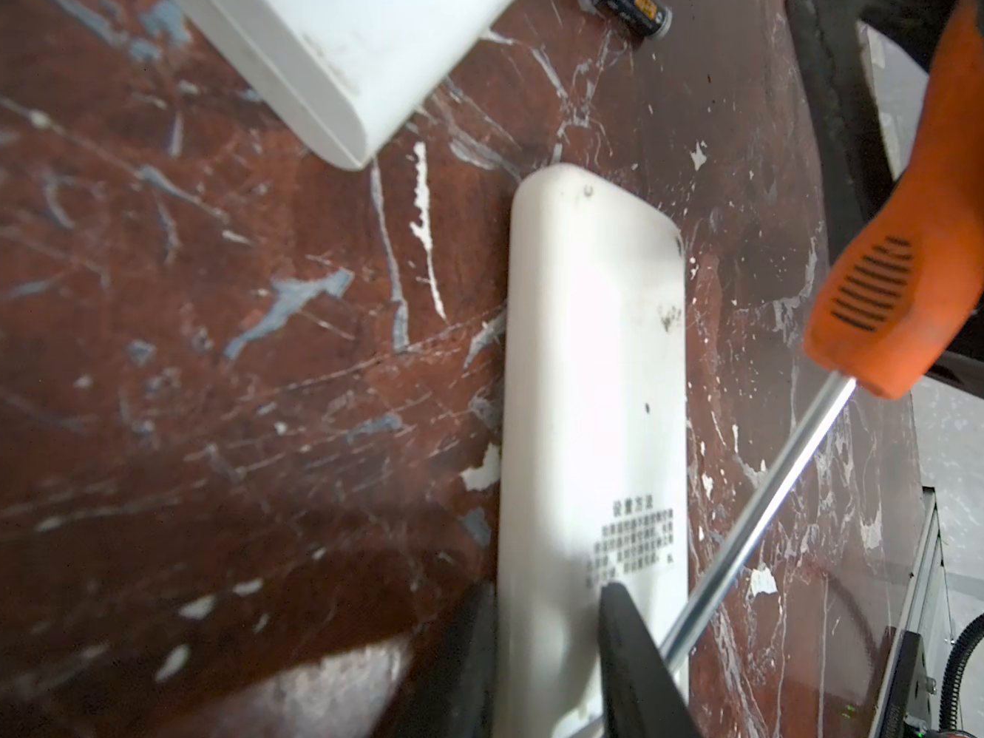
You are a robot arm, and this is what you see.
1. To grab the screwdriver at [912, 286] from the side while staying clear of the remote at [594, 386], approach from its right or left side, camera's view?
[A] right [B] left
A
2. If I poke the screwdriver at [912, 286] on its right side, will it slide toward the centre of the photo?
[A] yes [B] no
A
